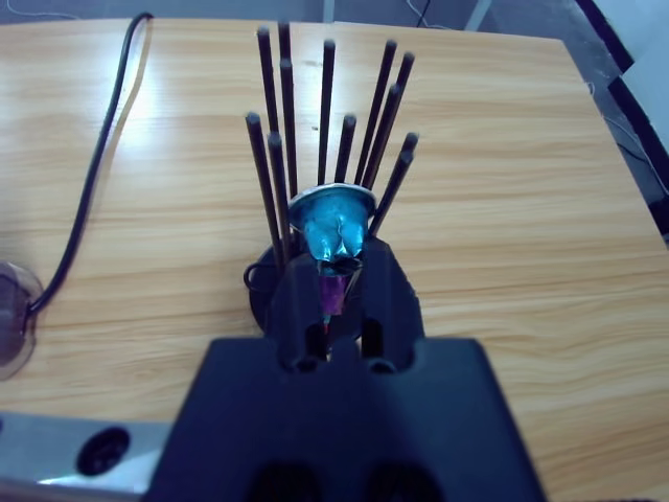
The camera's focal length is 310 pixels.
The distance from the camera to the spot at pixel <86, 341> is 238 millimeters.
The distance from the camera to the spot at pixel <77, 17> is 1410 millimeters.
The distance from the camera to the spot at pixel <524, 338> is 283 millimeters.
The distance from the camera to the spot at pixel <483, 73> is 400 millimeters.
The distance from the camera to the spot at pixel <607, 405> is 270 millimeters.
The distance from the camera to the spot at pixel <104, 341> is 240 millimeters.
In this image, the depth of the spot at pixel <553, 323> is roughly 292 millimeters.
The spot at pixel <483, 73> and the spot at pixel <104, 341> sit about 506 millimeters from each other.
